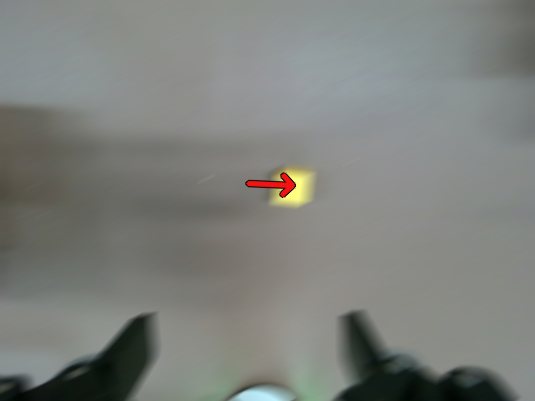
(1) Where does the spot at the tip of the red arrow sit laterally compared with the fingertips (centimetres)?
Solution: Right 5.0 cm.
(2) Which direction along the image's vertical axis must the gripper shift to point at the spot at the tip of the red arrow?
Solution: Up.
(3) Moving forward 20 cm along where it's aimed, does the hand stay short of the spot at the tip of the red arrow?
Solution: Yes.
